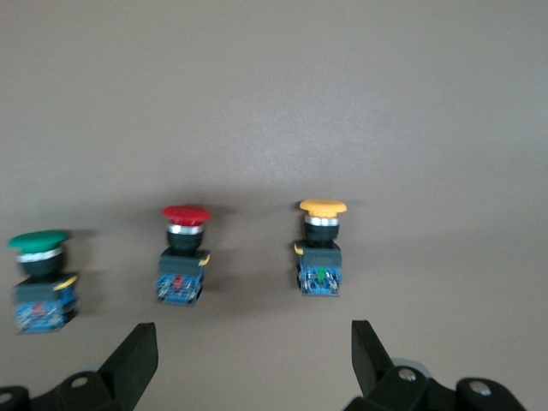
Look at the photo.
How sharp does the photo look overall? Slightly blurry
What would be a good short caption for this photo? Three push buttons below a robot gripper
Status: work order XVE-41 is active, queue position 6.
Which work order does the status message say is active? The active work order is XVE-41.
Give the depth of the yellow button located at <319, 253> relative to the camera. I need it in cm. Roughly is fine. Write numbers in words. Twenty-eight centimetres
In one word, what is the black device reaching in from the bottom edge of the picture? Gripper
What direction, left or right, puts the gripper in line with the yellow button located at <319, 253>? Right
